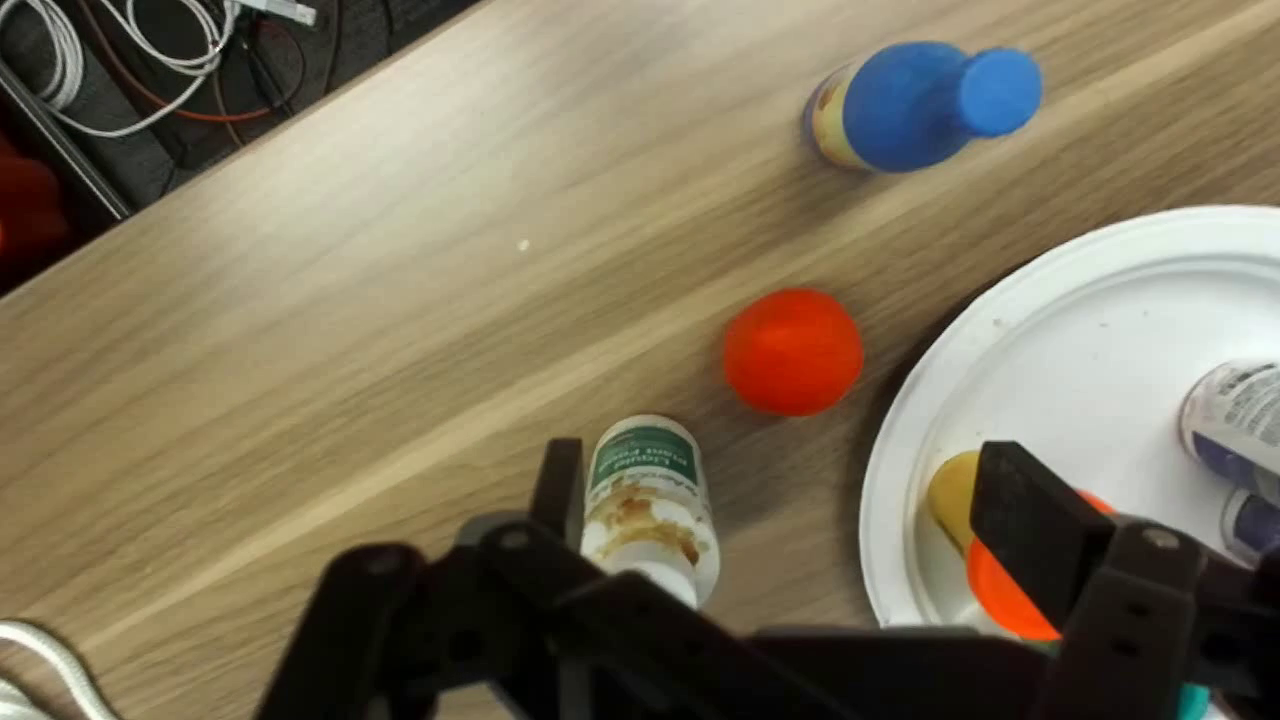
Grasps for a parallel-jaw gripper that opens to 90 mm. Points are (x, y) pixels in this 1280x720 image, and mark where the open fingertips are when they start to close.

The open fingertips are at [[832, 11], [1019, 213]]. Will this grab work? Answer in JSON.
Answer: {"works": true}

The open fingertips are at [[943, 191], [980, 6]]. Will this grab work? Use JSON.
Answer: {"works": true}

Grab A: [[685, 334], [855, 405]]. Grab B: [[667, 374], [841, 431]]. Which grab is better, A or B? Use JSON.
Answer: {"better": "A", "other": "slips"}

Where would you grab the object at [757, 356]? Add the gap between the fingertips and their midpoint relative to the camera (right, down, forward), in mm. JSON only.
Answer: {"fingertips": [[774, 258], [790, 426]], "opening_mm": 60, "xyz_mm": [48, -7, 254]}

